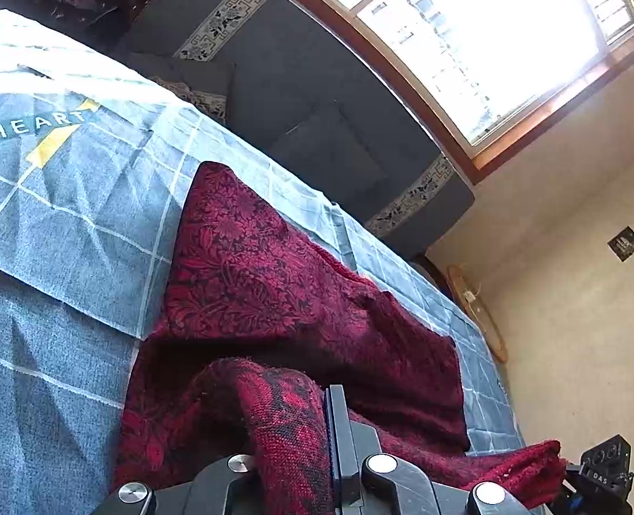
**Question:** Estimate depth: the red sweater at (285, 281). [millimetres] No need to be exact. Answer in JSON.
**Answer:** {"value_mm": 269}

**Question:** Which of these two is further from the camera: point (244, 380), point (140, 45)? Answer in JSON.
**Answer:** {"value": "point (140, 45)"}

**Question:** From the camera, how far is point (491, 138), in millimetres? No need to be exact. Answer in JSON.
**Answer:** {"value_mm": 1666}

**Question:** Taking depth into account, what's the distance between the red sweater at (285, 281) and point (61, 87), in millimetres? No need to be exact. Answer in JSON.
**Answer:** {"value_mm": 328}

